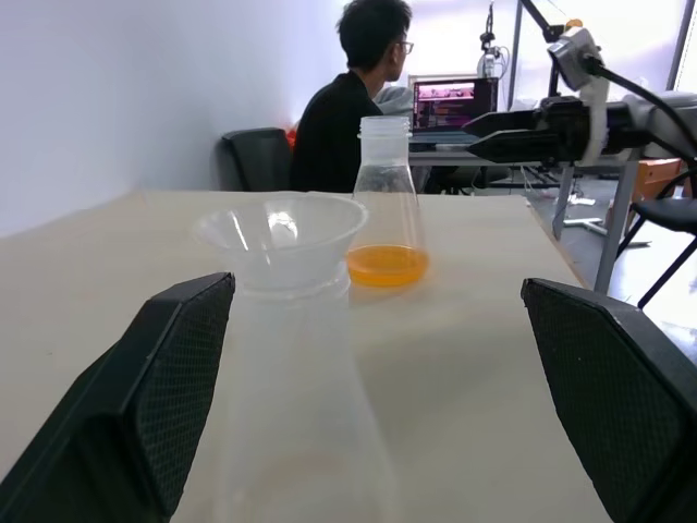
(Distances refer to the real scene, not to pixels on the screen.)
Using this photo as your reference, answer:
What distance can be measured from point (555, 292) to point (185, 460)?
76 mm

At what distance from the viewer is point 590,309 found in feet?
0.24

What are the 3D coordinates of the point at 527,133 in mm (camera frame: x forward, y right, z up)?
(361, 152, 110)

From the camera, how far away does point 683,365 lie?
0.201 feet

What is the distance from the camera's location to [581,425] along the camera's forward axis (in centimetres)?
7.6

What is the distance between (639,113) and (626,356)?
0.39m

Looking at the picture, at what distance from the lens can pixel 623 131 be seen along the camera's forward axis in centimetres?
36.9

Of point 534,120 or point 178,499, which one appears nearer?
point 178,499

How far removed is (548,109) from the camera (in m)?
0.36

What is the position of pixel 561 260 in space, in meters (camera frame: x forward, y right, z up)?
(0.491, 0.245, 0.003)

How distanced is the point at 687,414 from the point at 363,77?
1078 mm

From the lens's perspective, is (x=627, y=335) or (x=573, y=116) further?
(x=573, y=116)

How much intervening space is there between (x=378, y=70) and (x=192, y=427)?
42.18 inches

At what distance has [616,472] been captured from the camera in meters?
0.07

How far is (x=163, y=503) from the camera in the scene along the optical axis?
0.210ft

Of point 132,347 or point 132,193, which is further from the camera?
point 132,193

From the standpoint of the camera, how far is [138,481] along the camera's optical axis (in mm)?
60
